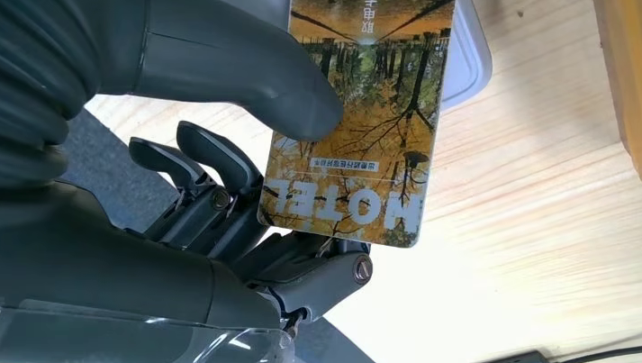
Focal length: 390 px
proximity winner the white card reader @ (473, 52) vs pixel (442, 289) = The white card reader @ (473, 52).
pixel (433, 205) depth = 244 mm.
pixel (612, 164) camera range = 208 mm.
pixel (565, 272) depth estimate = 270 mm.
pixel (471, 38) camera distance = 142 mm.
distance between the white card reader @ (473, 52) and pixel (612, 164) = 127 mm.
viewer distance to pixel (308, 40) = 135 mm.
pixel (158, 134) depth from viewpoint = 228 mm.
